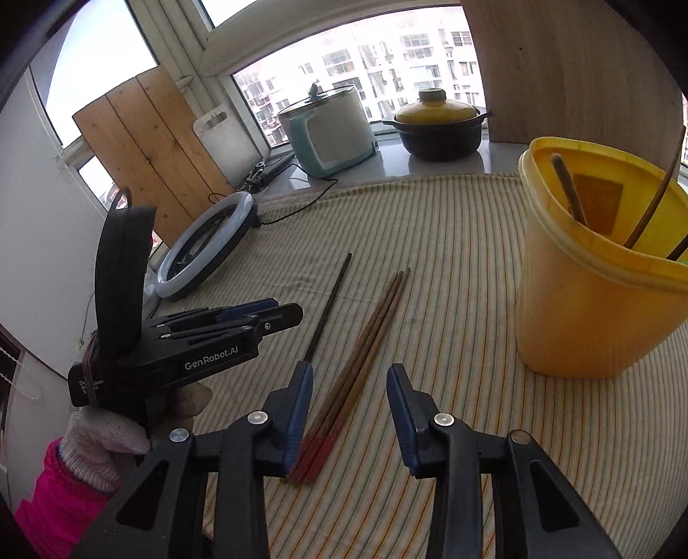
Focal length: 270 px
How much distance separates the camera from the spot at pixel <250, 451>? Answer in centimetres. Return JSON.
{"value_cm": 6.1}
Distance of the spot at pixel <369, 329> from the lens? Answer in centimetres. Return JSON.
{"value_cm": 23.4}
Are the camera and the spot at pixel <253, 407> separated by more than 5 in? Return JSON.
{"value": true}
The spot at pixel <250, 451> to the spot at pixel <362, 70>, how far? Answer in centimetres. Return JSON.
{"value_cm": 69.2}
